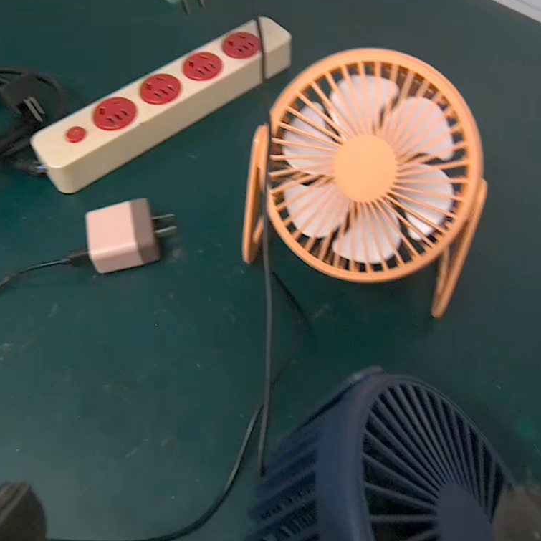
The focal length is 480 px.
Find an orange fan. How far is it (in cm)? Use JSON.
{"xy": [367, 161], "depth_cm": 30.2}
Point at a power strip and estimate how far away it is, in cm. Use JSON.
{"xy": [95, 140], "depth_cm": 39.4}
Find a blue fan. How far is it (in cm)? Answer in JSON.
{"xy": [386, 480], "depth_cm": 17.7}
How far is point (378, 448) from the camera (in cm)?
18.0
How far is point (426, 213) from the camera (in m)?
0.297
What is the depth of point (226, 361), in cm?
32.1
